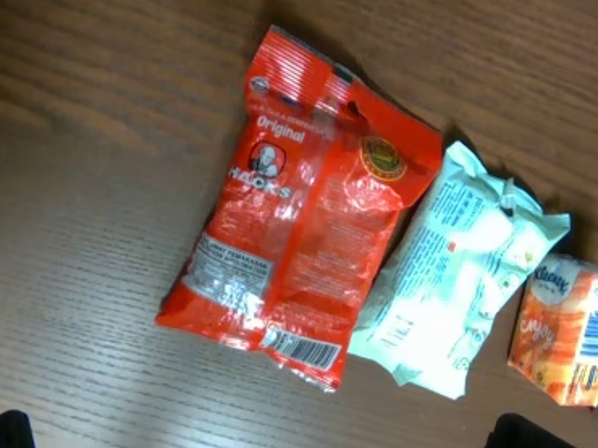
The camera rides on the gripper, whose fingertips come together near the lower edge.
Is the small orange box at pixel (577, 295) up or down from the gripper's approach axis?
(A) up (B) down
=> B
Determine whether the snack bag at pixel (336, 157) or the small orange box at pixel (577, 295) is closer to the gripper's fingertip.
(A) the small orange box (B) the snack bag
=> B
